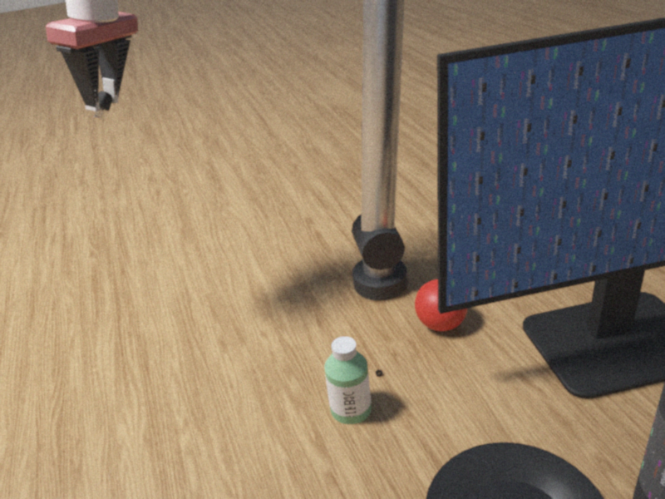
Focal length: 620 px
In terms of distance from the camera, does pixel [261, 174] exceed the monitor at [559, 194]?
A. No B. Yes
B

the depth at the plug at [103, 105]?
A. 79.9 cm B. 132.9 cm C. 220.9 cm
A

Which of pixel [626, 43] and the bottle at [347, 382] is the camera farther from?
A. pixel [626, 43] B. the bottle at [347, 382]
B

